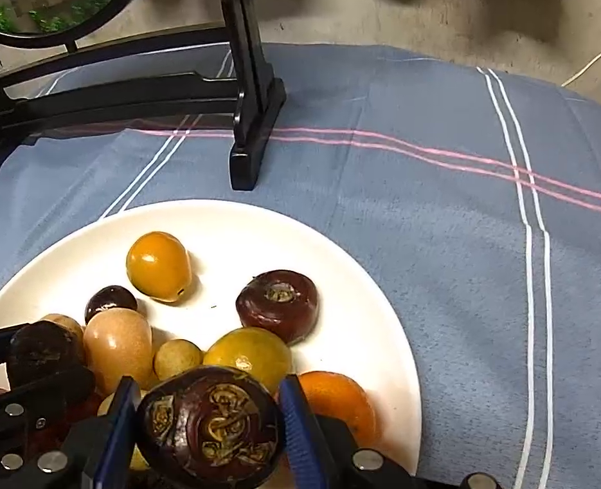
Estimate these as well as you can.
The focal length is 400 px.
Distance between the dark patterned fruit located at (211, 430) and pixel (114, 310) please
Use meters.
Somewhere around 0.107 m.
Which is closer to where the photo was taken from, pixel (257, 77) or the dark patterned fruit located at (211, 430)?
The dark patterned fruit located at (211, 430) sits closer.
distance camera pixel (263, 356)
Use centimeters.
16.4 cm from the camera.
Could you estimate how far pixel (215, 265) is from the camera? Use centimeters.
Roughly 23.4 cm.
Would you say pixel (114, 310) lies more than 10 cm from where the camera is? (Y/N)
Y
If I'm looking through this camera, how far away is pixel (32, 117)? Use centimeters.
Somewhere near 37.1 cm.
